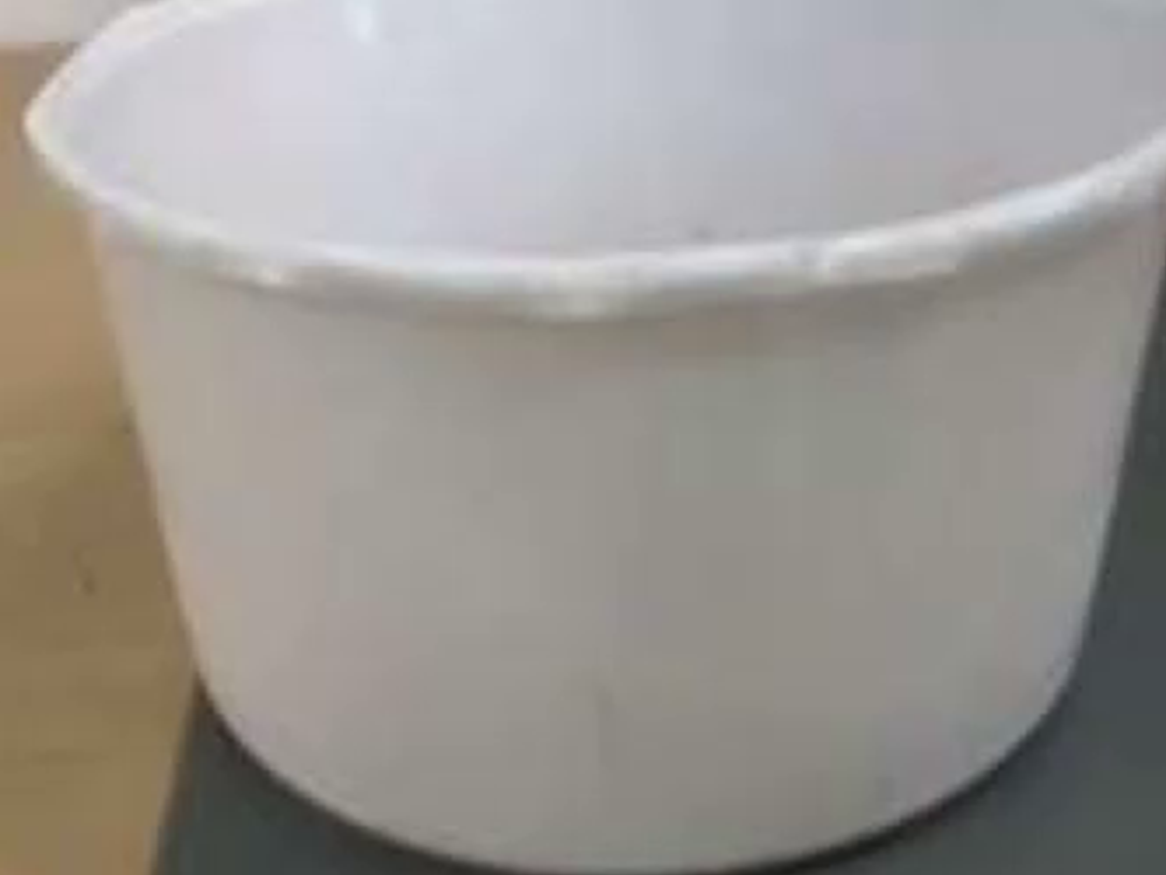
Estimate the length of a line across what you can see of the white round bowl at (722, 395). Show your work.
Physical size ≈ 17.0 cm
Opposite edges: (131, 395), (1132, 395)
Size in pixels = 1132 - 131 = 1001 px
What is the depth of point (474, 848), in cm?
29.2
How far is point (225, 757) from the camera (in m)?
0.33
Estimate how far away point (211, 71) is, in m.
0.39
